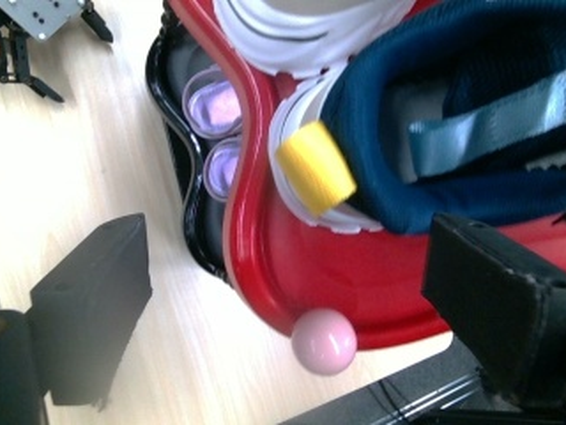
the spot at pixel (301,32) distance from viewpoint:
17 cm
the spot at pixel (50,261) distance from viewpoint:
44 cm
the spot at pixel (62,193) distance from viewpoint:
44 cm
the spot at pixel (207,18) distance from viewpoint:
19 cm
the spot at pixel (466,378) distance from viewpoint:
142 cm
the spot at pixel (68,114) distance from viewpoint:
45 cm
